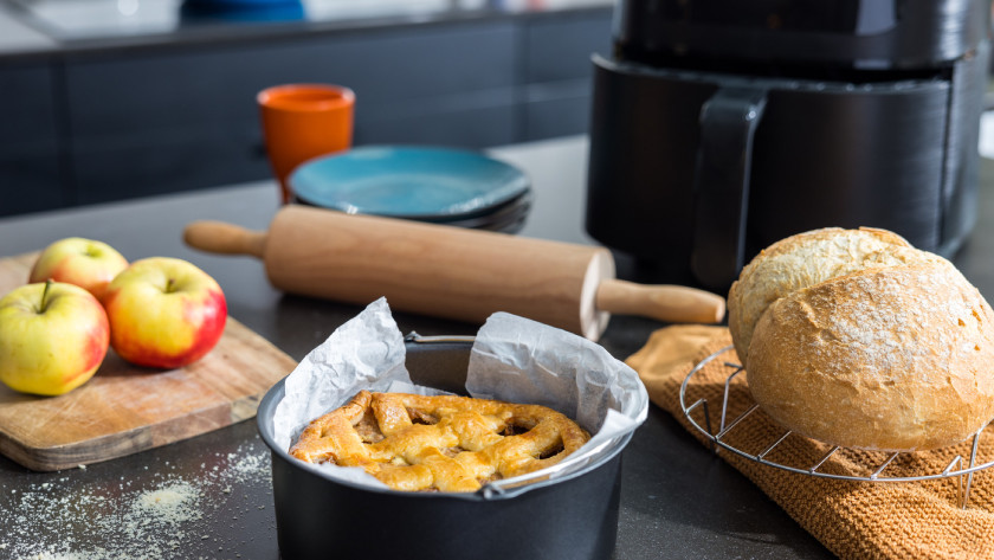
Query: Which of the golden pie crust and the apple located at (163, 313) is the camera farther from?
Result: The apple
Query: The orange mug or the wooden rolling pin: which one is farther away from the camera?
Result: The orange mug
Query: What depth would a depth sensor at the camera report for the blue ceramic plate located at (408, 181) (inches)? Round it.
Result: About 53 inches
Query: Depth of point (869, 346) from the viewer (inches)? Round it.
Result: About 35 inches
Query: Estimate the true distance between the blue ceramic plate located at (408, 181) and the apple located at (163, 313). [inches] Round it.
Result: About 14 inches
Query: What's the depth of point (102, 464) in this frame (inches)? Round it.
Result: About 38 inches
